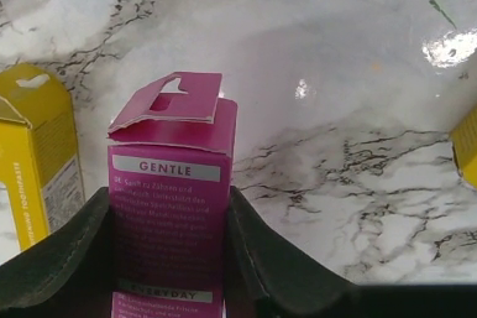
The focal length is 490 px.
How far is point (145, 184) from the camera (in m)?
0.121
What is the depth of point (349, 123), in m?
0.196
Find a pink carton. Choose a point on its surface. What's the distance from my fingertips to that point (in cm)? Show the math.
Where the fingertips would meet: pixel (170, 198), depth: about 14.9 cm
Pink carton: pixel (171, 150), depth: about 11.7 cm
Forward = object depth - fingertip depth = 11.7 - 14.9 = -3.2 cm
Right of the fingertips: about 0.2 cm
Down from the fingertips: about -1.6 cm
Distance = sqrt(forward^2 + right^2 + down^2) = sqrt((-3.2)^2 + 0.2^2 + (-1.6)^2) = 3.6 cm
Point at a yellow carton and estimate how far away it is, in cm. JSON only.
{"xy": [22, 131], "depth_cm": 20.2}
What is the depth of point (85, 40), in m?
0.217
